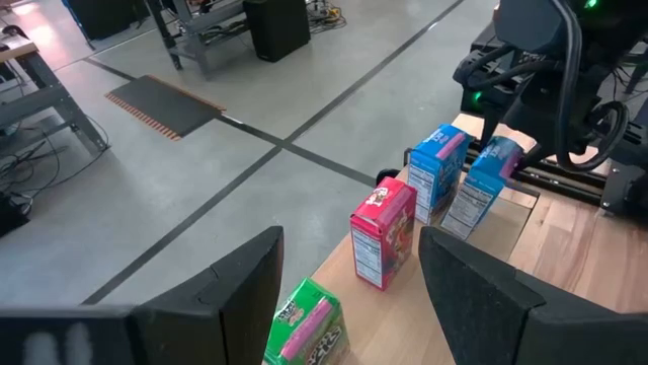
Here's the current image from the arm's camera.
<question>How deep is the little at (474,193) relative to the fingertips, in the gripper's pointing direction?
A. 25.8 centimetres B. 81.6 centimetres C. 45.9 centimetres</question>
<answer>A.</answer>
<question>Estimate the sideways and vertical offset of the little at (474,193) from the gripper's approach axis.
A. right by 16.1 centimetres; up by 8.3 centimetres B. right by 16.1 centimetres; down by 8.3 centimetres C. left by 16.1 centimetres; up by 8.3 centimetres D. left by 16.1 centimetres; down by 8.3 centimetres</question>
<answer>B.</answer>
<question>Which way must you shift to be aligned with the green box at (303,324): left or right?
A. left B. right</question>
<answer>A.</answer>
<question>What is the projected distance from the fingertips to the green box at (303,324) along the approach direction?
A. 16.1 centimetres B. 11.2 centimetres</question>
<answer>B.</answer>
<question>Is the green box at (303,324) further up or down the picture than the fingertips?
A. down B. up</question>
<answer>A.</answer>
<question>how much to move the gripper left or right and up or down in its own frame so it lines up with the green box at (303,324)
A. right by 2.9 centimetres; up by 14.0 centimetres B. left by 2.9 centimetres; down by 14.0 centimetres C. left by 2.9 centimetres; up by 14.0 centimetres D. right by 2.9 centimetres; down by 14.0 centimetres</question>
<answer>B.</answer>
